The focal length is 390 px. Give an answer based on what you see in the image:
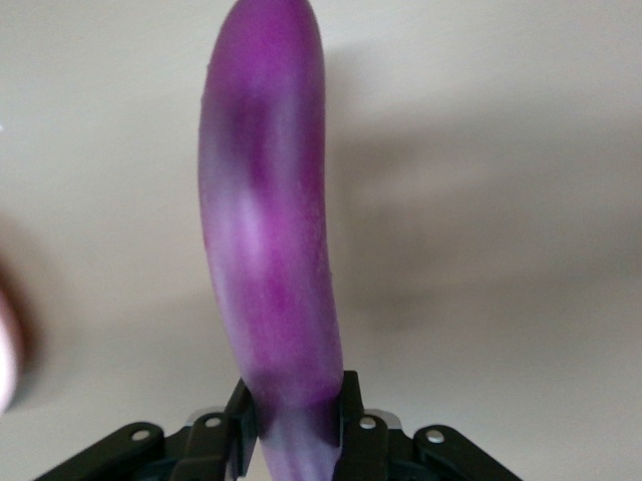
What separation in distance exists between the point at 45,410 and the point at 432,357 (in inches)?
12.07

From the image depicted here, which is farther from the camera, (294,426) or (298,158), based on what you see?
(294,426)

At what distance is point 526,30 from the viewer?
19.1cm

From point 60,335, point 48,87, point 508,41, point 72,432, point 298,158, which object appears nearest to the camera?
point 298,158

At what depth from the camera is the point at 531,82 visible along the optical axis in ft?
0.65

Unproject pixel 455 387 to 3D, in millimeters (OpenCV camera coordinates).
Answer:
(92, 100, 271)

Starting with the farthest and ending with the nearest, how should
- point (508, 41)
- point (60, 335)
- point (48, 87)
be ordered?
point (60, 335), point (48, 87), point (508, 41)

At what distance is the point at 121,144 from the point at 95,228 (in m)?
0.06

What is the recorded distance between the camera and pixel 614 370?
0.841ft

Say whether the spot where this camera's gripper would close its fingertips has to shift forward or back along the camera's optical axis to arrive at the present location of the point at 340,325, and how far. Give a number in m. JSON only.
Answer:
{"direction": "forward", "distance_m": 0.096}

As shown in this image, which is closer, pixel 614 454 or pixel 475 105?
pixel 475 105

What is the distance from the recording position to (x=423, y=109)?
20.8 centimetres

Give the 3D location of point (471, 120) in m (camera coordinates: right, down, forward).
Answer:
(0.079, -0.067, 0.208)

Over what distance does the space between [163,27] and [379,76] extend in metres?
0.12

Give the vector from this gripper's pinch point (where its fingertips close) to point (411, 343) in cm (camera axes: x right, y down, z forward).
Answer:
(6.9, 0.4, 9.7)

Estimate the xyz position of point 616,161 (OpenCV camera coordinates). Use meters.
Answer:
(0.159, -0.045, 0.209)

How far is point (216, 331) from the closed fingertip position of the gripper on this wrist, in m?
0.12

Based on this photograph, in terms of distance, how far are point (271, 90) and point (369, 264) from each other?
15.7cm

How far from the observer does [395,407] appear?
11.10 inches

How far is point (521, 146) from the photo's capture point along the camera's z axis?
21.1 centimetres

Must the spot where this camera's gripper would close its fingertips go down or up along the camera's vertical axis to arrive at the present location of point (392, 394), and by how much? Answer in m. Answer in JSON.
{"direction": "down", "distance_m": 0.045}

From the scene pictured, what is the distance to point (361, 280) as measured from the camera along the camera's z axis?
247 mm

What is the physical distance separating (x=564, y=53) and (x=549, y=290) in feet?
0.44

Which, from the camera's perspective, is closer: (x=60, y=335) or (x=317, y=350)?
(x=317, y=350)

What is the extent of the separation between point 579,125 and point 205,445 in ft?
0.75

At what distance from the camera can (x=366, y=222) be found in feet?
0.77

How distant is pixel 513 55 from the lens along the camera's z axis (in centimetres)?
19.5
